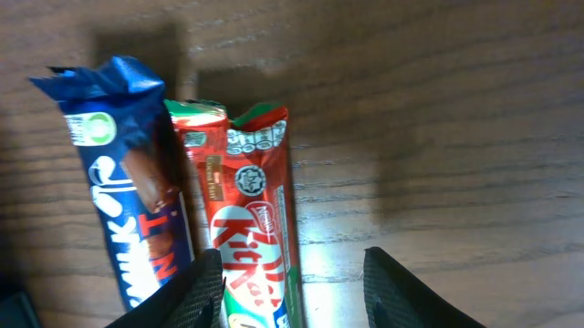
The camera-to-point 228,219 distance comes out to 3.7 inches.
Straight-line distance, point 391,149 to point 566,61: 2.1 inches.
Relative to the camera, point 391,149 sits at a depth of 3.9 inches.
